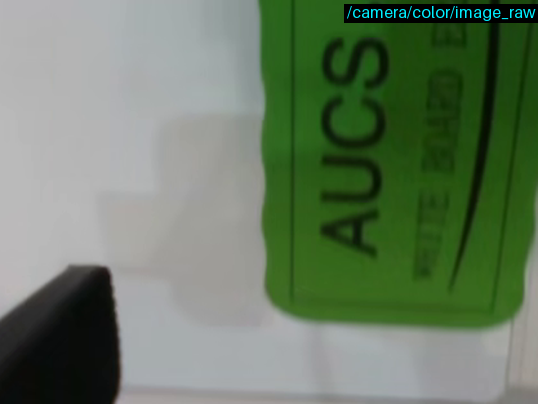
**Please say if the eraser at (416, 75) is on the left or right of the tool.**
right

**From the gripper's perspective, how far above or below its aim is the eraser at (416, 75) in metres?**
up: 0.013 metres

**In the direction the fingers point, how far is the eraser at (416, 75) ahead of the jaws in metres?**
0.059 metres

